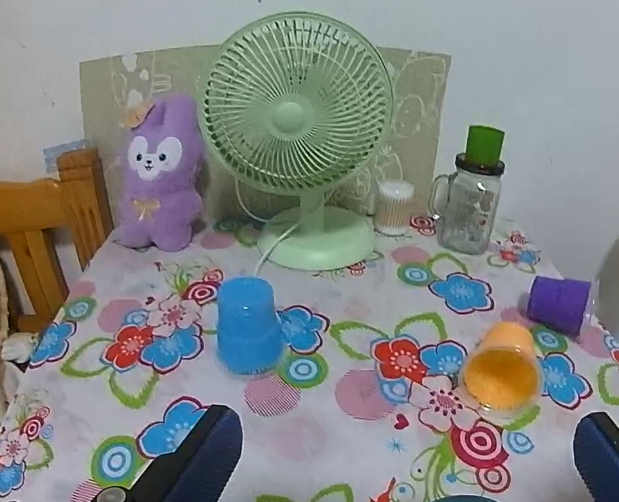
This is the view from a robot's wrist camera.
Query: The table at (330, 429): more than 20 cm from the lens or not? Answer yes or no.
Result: yes
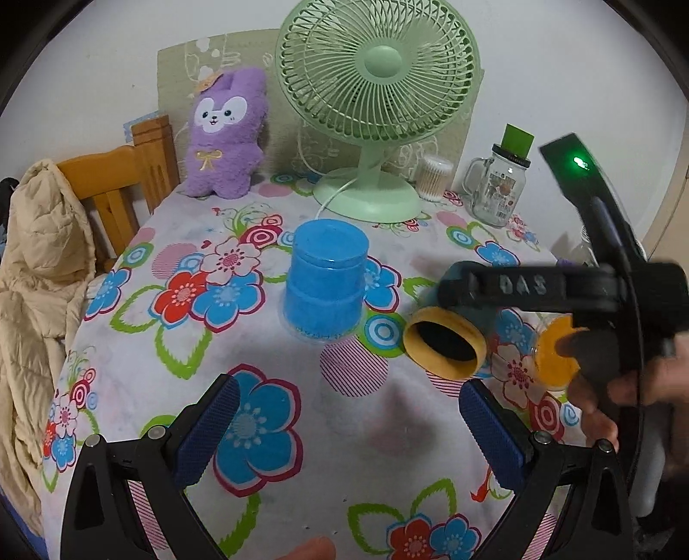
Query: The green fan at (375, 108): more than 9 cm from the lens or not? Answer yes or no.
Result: yes
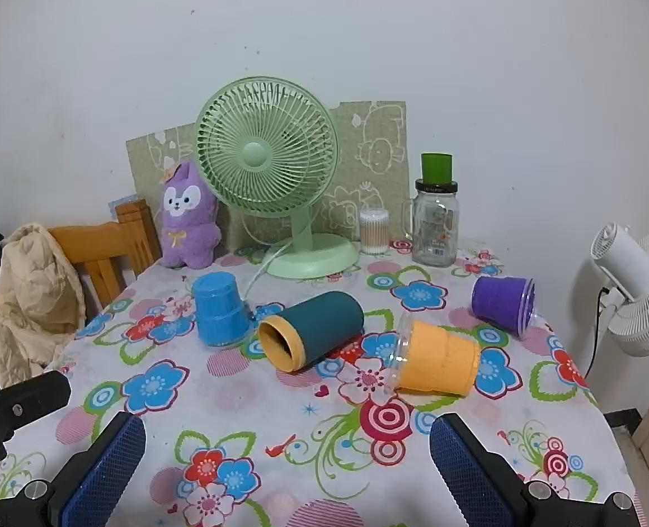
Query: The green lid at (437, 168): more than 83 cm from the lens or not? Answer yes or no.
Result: no
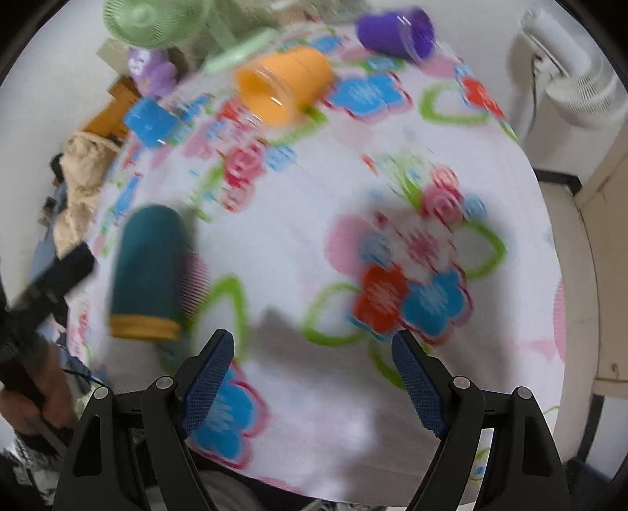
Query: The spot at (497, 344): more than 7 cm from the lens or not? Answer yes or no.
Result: yes
